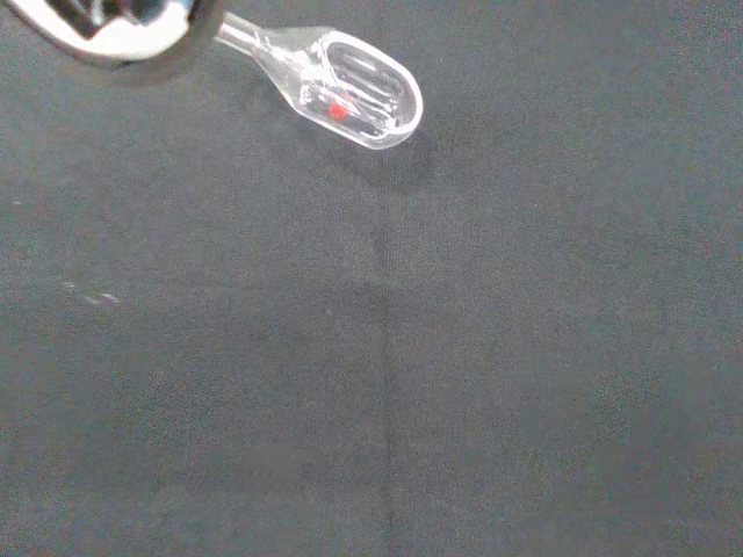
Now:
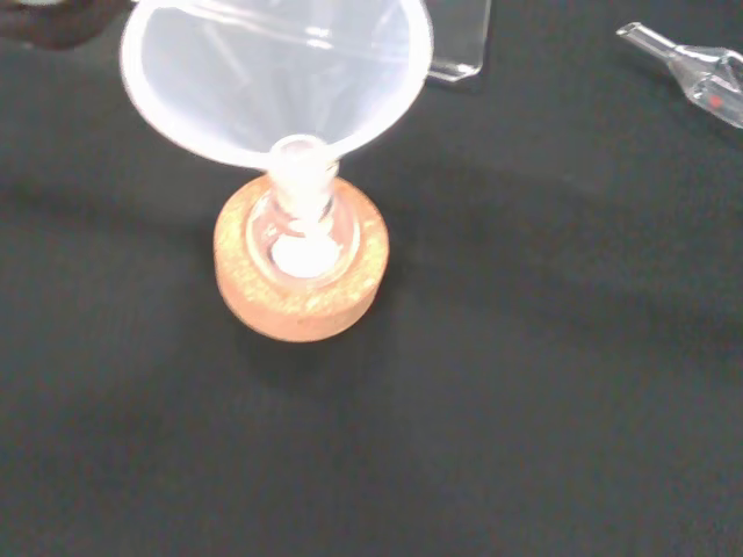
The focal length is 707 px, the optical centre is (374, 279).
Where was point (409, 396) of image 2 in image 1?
out of view
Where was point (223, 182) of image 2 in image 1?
out of view
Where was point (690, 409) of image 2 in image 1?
out of view
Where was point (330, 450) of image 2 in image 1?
out of view
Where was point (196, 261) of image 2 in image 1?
out of view
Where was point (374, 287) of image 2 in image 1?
out of view
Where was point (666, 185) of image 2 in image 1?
[249, 261]
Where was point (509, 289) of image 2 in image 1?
out of view
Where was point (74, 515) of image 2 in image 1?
out of view
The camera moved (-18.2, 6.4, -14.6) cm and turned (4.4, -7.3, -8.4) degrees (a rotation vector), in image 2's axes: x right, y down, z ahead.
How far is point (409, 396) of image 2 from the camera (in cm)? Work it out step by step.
In image 1: out of view, so can't triangulate
Depth ≈ 32.9 cm
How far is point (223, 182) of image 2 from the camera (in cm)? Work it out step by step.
In image 1: out of view, so can't triangulate
Depth ≈ 36.6 cm
